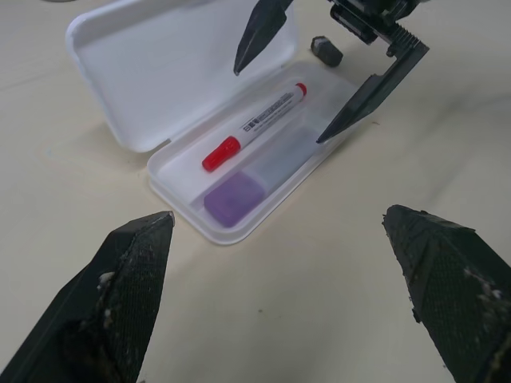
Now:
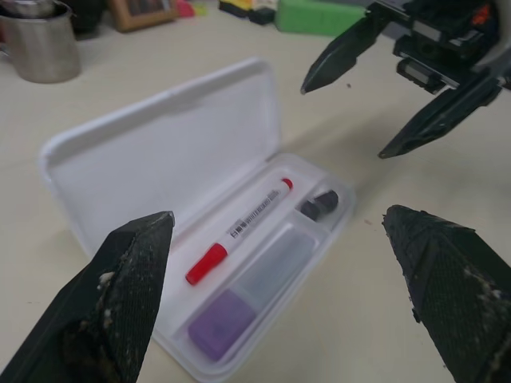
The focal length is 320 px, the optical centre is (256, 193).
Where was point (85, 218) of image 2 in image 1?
[111, 101]
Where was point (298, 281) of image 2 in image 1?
[306, 171]
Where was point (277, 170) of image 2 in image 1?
[291, 75]
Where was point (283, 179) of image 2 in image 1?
[297, 84]
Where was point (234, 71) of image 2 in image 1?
out of view
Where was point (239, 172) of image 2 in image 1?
[254, 75]
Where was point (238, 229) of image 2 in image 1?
[251, 124]
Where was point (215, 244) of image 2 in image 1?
[230, 137]
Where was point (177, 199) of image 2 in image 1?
[194, 94]
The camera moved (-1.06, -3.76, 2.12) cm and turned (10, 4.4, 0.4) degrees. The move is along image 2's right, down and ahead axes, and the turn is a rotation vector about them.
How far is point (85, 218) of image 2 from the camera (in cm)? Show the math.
Same point in image 1: (111, 101)
Lens distortion: small
With the camera's turn undone = (111, 101) rotated by (-10, -4.4, -0.4) degrees = (85, 158)
Disparity in y = 158 - 218 = -60 px
Pixels from centre = 158 - 193 = -35 px
Depth = (focal length · move down - pixels from centre · move ahead) / disparity = (320 · (-3.76) - (-35) · 2.12) / (-60) = (-1203.2 - (-74.2)) / (-60) = -1129 / (-60) = 18.8 cm
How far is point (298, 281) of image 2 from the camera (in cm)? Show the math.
Same point in image 1: (306, 171)
Lens distortion: small
With the camera's turn undone = (306, 171) rotated by (-10, -4.4, -0.4) degrees = (281, 227)
Disparity in y = 227 - 281 = -54 px
Pixels from centre = 227 - 193 = 34 px
Depth = (focal length · move down - pixels from centre · move ahead) / disparity = (320 · (-3.76) - 34 · 2.12) / (-54) = (-1203.2 - 72.08) / (-54) = -1275.28 / (-54) = 23.6 cm
